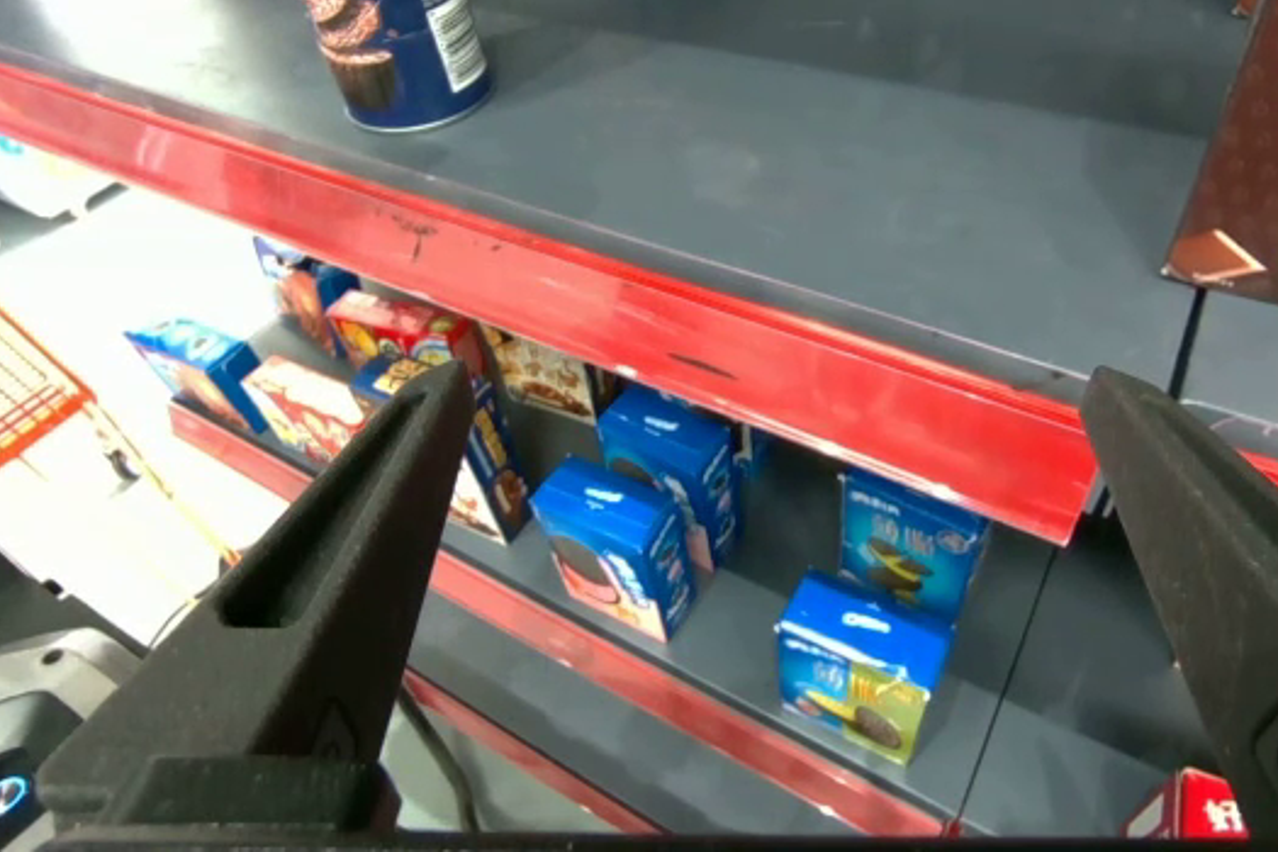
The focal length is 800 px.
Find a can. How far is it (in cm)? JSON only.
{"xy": [393, 20], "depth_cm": 31.8}
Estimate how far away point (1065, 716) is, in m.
0.580
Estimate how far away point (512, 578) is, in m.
0.667
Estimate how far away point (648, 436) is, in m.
0.578
